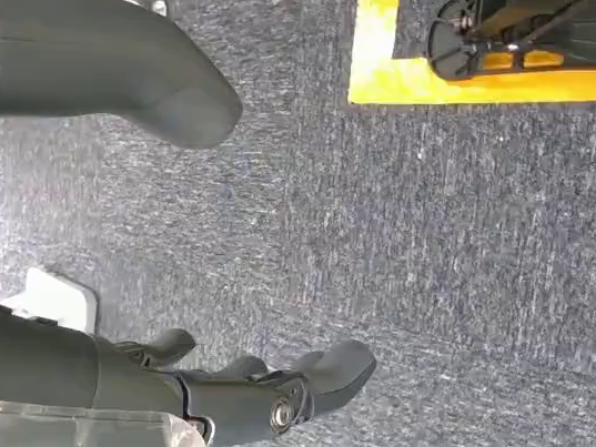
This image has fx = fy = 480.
Would you say pixel (77,213) sits under 500 millimeters away from the camera? Yes or no?
No.
Between pixel (110,332) and pixel (336,316), which is at greater depth?
Pixel (110,332).
What depth does the camera see pixel (344,107) at?
Approximately 666 millimeters.
What depth would a depth sensor at the camera report for pixel (63,265)?
Approximately 1012 millimeters.
